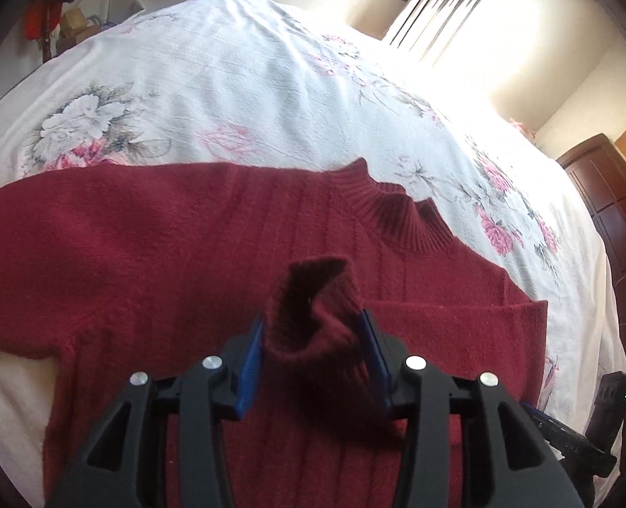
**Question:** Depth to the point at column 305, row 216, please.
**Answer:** Around 21.0 cm.

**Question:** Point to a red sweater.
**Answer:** column 156, row 247

